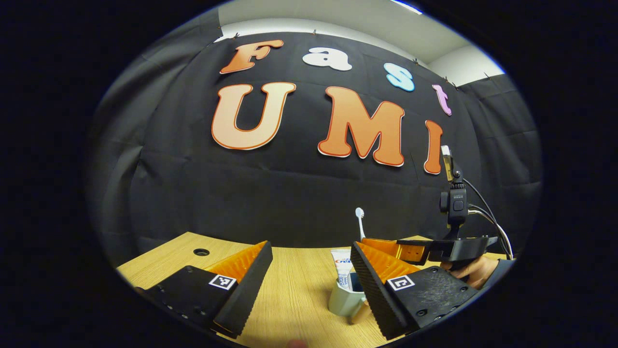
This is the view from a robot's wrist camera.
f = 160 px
Prompt: Point to the wooden desktop.
Response: <294, 290>

